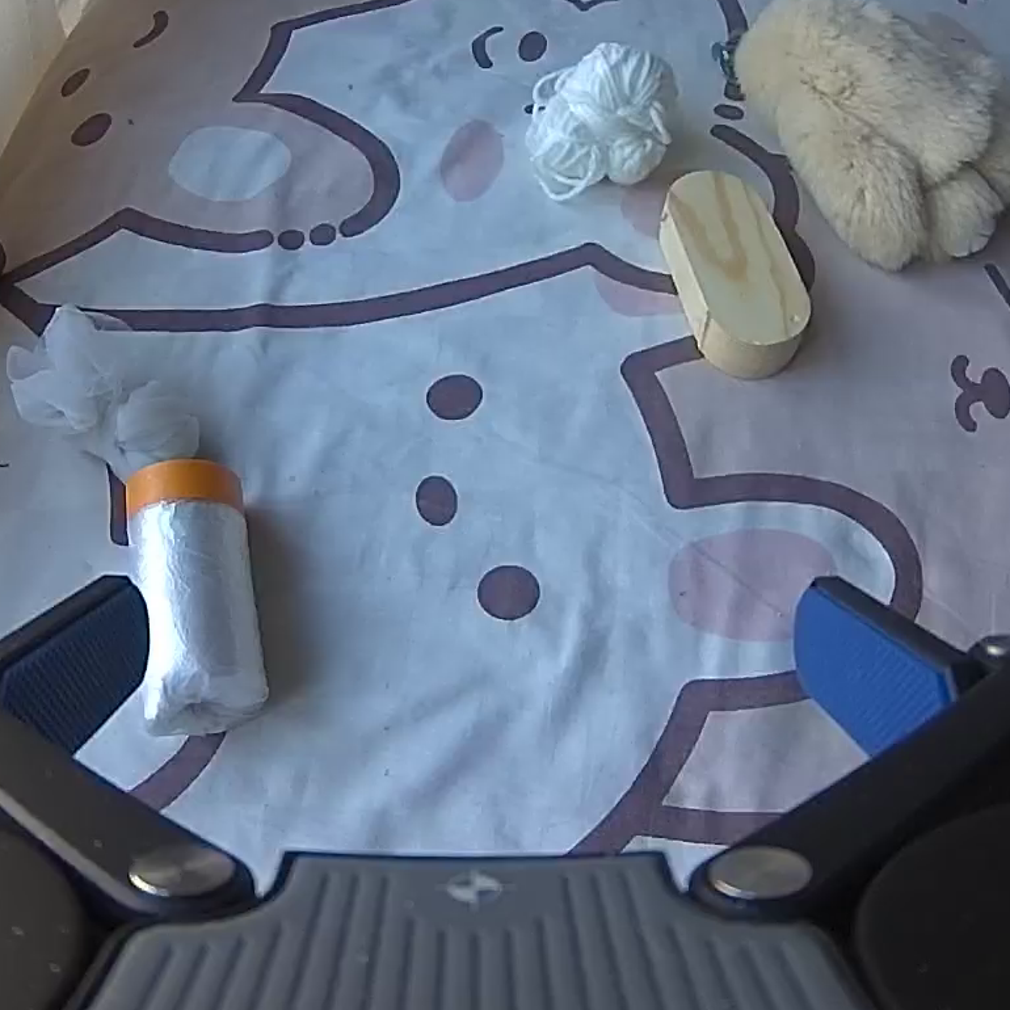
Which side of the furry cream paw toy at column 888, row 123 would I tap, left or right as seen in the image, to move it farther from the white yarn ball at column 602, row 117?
left
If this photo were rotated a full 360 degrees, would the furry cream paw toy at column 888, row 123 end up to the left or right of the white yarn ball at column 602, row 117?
right
